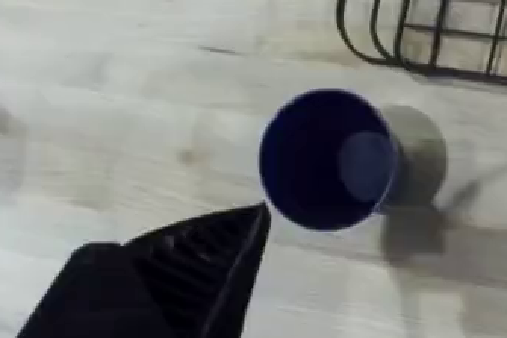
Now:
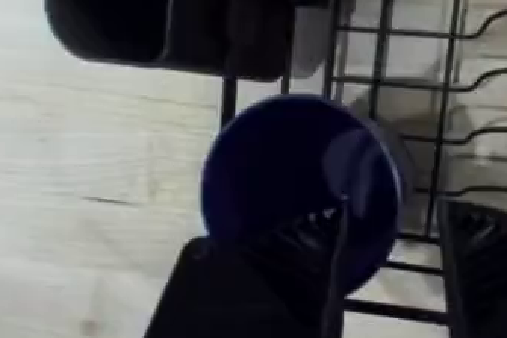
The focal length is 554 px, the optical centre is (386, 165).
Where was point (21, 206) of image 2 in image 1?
[144, 52]
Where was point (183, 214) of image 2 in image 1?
[282, 63]
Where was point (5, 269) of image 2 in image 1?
[122, 104]
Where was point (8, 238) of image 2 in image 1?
[129, 79]
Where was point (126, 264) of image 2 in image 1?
[226, 103]
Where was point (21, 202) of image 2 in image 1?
[145, 49]
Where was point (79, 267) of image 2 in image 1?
[186, 104]
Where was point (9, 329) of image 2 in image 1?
[117, 156]
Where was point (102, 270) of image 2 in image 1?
[205, 107]
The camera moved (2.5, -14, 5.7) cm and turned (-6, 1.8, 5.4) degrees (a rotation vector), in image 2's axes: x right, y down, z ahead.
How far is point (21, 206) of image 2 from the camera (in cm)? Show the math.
In image 1: (144, 52)
Lens distortion: small
With the camera's turn undone = (144, 52) rotated by (6, -1.8, -5.4) degrees = (104, 13)
Shift in y = 13 − 206 = -193 px
Pixels from centre = 13 − 165 = -152 px
Depth = (focal length × move down − pixels from centre × move ahead) / shift = (554 × (-14) − (-152) × 5.7) / (-193) = (-7756 − (-866.4)) / (-193) = -6889.6 / (-193) = 35.7 cm
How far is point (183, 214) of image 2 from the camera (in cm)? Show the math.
In image 1: (282, 63)
Lens distortion: small
With the camera's turn undone = (282, 63) rotated by (6, -1.8, -5.4) degrees = (249, 12)
Shift in y = 12 − 214 = -202 px
Pixels from centre = 12 − 165 = -153 px
Depth = (focal length × move down − pixels from centre × move ahead) / shift = (554 × (-14) − (-153) × 5.7) / (-202) = (-7756 − (-872.1)) / (-202) = -6883.9 / (-202) = 34.1 cm
